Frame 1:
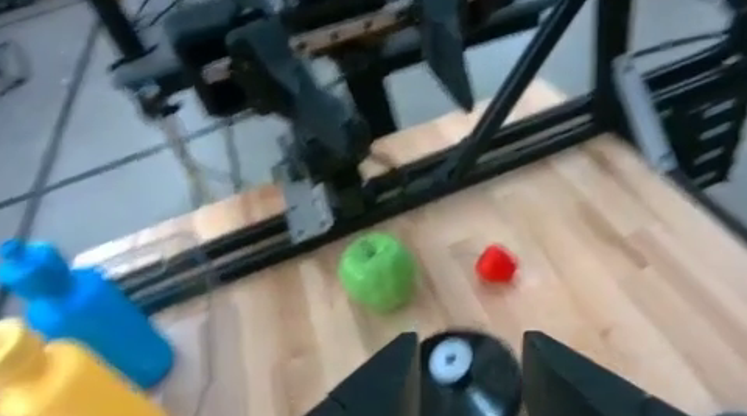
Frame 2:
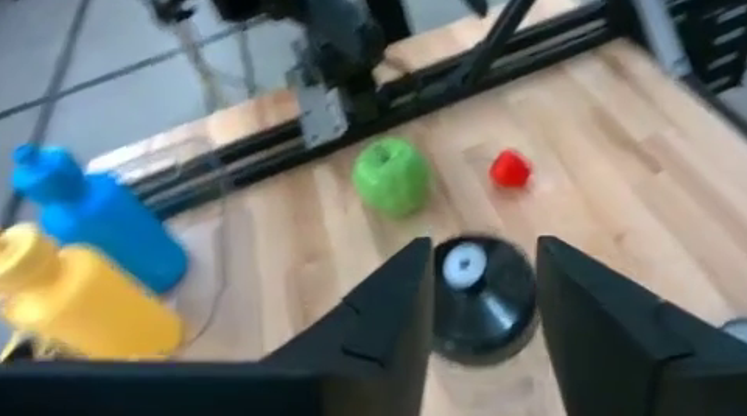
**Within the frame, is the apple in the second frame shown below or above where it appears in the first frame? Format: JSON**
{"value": "above"}

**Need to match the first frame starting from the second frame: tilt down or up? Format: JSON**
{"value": "up"}

